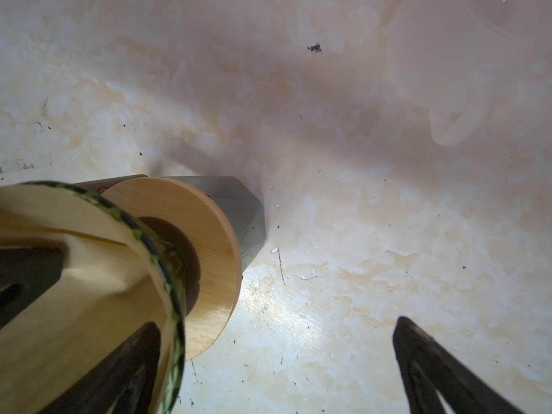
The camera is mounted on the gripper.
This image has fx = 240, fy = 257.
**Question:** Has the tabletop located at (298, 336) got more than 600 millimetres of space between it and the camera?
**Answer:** no

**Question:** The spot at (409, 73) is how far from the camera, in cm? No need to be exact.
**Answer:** 20 centimetres

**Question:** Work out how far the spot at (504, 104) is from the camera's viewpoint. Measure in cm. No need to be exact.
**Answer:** 20 centimetres

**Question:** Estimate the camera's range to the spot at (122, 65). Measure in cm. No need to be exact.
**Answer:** 24 centimetres

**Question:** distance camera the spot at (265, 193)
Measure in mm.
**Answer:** 231 millimetres

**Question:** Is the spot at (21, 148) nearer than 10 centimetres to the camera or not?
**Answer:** no

